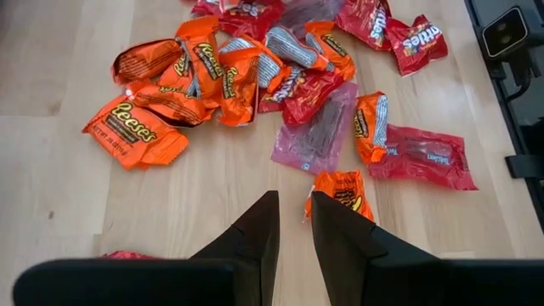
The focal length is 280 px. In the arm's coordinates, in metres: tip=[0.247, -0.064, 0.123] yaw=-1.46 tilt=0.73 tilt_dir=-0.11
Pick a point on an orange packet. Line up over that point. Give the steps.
Orange packet: at (340, 189)
Spot straight below the gripper: (256, 233)
Error right in the image ≈ 0.070 m
Error up in the image ≈ 0.036 m
Image right, in the arm's axes = (cos(yaw), sin(yaw)) = (cos(-1.46), sin(-1.46)) = (0.111, -0.994)
Image up, in the arm's axes = (-sin(yaw), cos(yaw)) = (0.994, 0.111)
Move = error right × image right + error up × image up = 0.070 × (0.111, -0.994) + 0.036 × (0.994, 0.111) = (0.044, -0.066) m
Goal = tip + move = (0.247, -0.064) + (0.044, -0.066) = (0.291, -0.130) m
Length of the move = √(0.044² + (-0.066)²) = 0.079 m
Lined up before moving (within 0.02 m)? 0.079 ≥ 0.02, so no
